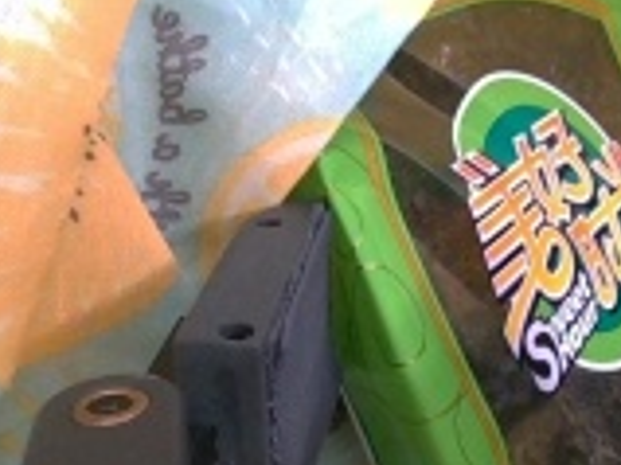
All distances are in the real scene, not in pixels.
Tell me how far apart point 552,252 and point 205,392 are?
7.4cm

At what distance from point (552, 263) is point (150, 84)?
6.4 centimetres

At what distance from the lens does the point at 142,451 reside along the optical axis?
2.47 inches

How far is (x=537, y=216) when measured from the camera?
0.424 feet

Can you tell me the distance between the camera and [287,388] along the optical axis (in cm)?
7.7

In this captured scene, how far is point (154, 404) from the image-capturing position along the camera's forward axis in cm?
6.9

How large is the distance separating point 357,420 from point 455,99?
0.051 m

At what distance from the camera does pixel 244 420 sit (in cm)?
7.2

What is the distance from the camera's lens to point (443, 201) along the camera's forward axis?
0.119m

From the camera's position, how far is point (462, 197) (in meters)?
0.122

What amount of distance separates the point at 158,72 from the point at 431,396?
5.0 cm

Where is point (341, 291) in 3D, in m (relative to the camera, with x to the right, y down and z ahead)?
(0.004, 0.007, 0.100)

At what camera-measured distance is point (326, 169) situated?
10.5cm

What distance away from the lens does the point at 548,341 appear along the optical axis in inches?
4.79

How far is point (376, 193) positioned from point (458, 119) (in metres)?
0.024

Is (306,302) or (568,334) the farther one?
(568,334)

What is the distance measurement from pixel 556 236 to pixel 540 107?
0.023 metres

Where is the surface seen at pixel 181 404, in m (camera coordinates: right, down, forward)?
(-0.010, 0.014, 0.069)

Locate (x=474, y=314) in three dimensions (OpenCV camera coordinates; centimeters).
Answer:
(2.3, 1.1, 11.5)
